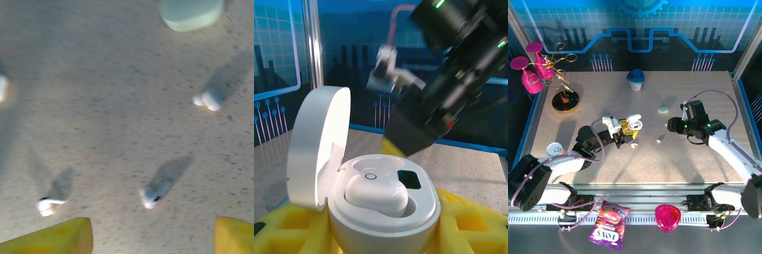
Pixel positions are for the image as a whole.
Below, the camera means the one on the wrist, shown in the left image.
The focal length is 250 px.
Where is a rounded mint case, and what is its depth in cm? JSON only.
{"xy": [192, 4], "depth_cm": 22.8}
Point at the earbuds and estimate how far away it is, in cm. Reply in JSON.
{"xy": [156, 193], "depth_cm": 23.4}
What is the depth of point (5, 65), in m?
0.359
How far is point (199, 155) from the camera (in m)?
0.234
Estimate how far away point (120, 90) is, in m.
0.277
